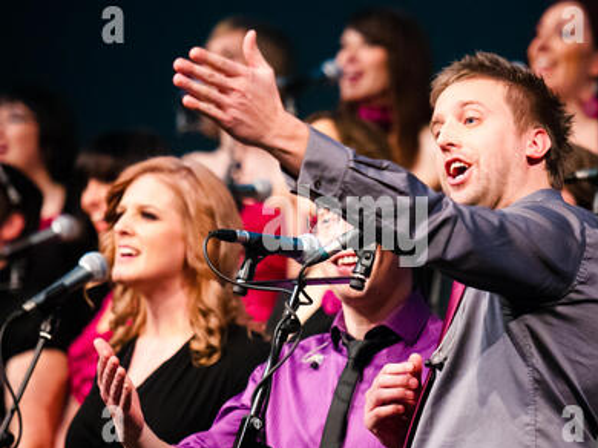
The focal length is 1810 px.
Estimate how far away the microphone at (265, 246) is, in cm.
426.2
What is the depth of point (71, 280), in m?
5.418
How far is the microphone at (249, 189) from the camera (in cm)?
666.8
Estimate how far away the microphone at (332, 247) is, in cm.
419.1
